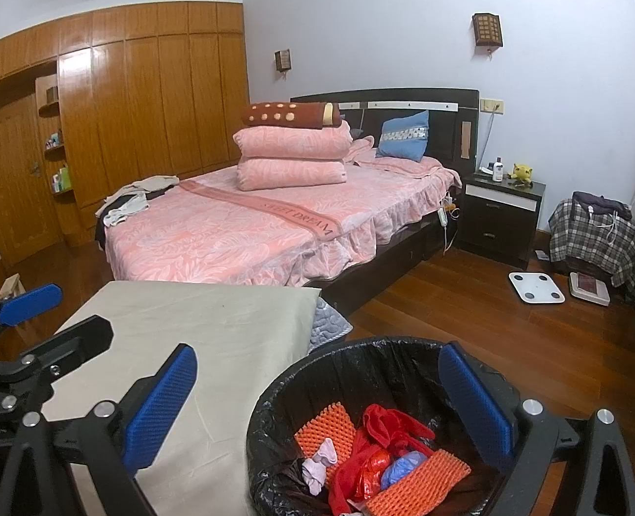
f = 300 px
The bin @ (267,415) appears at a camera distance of 13.4 in.
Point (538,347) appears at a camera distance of 38.3 in.
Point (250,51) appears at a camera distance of 121.5 in.
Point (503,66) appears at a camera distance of 55.1 in.
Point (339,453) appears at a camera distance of 15.0 in.
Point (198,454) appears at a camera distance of 11.8 in.
